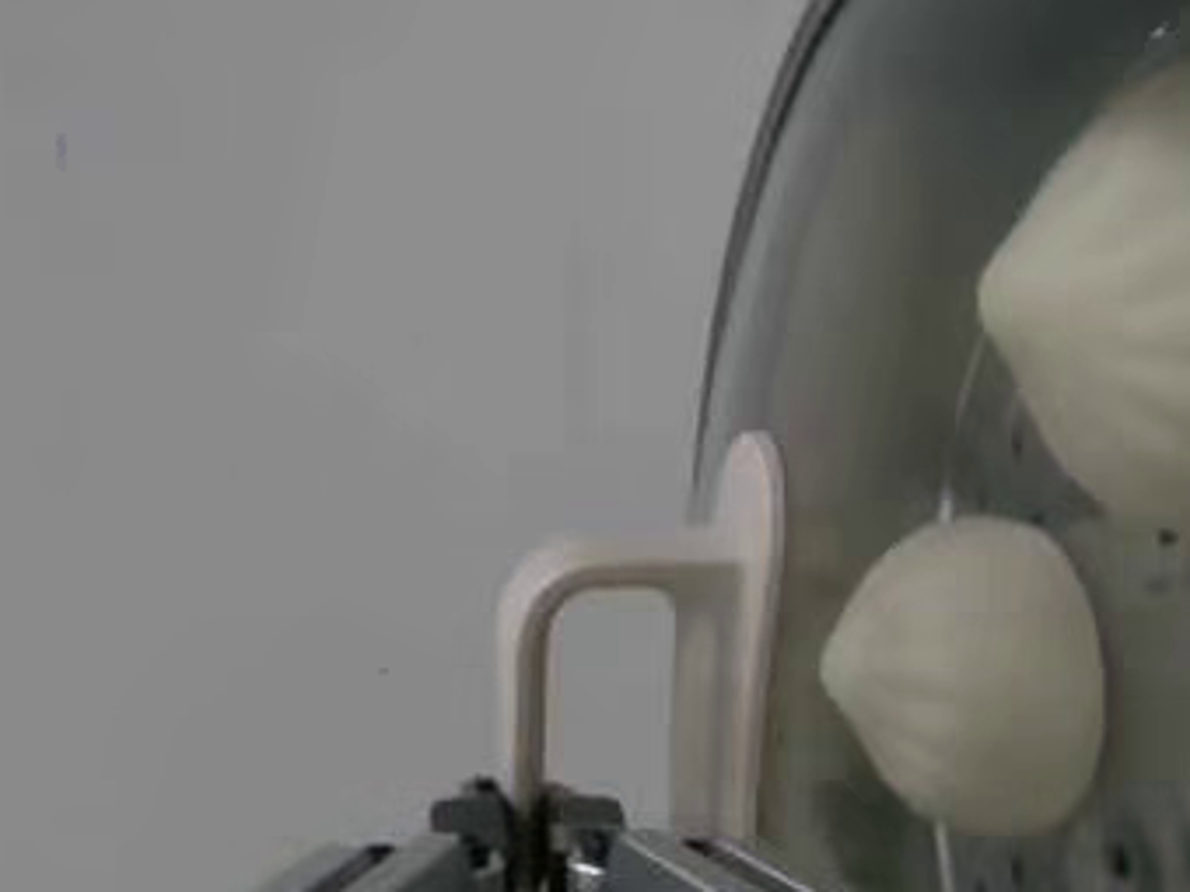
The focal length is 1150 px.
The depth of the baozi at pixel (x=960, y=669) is 25.5 centimetres.
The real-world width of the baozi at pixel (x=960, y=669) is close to 5.8 centimetres.
